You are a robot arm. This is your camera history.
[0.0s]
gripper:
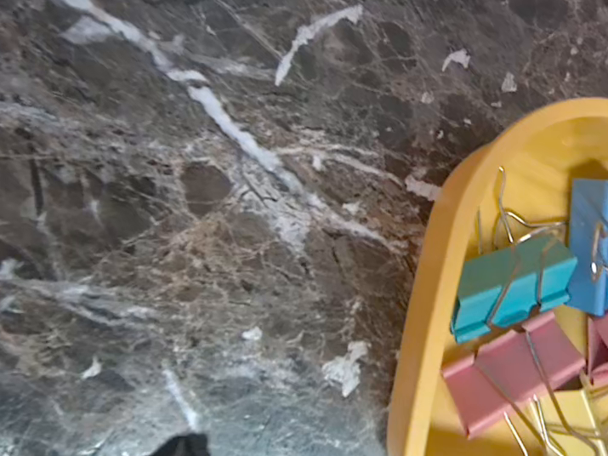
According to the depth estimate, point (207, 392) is 225 millimeters from the camera.
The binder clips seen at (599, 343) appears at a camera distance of 223 millimeters.
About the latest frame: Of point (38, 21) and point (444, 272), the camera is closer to point (444, 272).
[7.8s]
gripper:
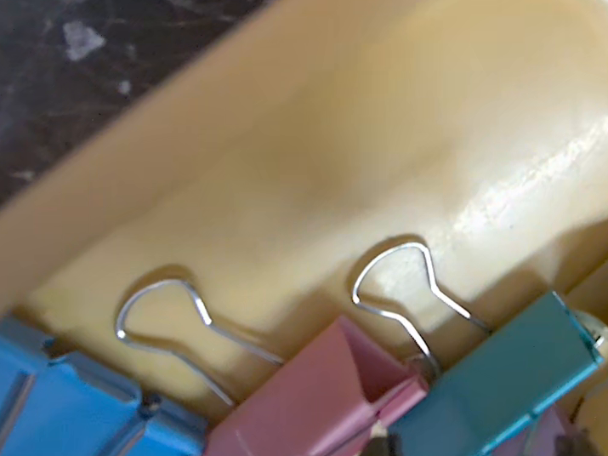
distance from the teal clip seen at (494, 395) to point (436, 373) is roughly 17 millimeters
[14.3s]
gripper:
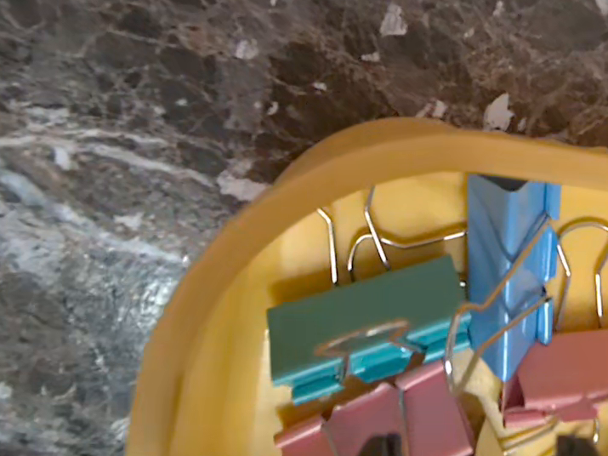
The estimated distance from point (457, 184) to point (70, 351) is 107 millimeters.
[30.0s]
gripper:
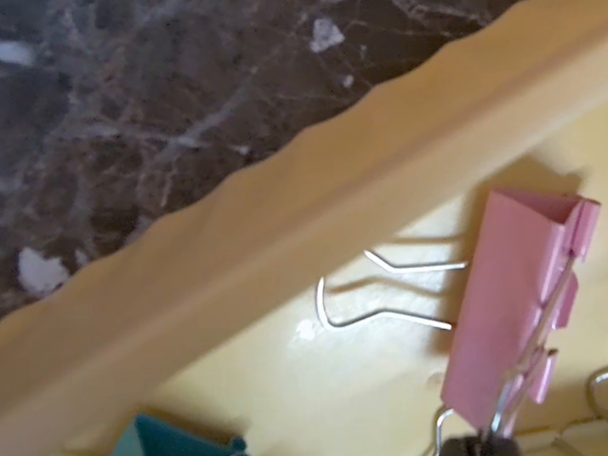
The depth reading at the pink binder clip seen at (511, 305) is 114 millimeters.
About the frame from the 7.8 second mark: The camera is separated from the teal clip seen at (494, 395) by 126 millimeters.
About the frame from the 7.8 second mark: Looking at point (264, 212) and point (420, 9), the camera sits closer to point (420, 9).
